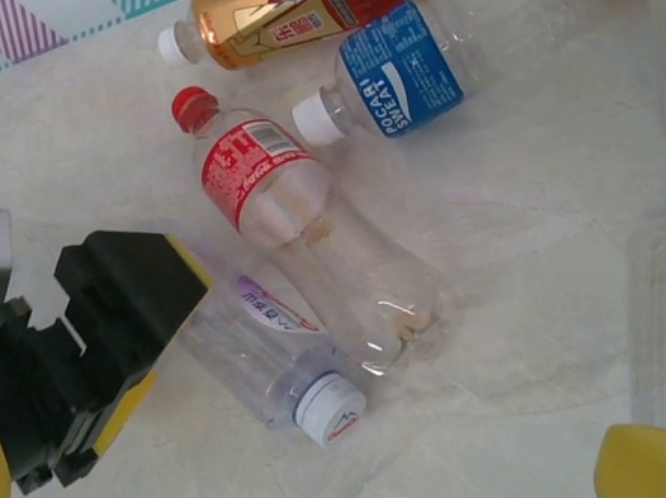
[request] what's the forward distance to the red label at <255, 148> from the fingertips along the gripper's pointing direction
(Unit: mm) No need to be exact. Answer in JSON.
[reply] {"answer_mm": 250}
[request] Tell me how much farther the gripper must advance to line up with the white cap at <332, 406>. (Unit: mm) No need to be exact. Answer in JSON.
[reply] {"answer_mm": 145}
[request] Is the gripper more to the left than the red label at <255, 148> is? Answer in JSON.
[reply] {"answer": false}
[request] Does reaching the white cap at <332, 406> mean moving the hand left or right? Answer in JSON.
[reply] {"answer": "right"}
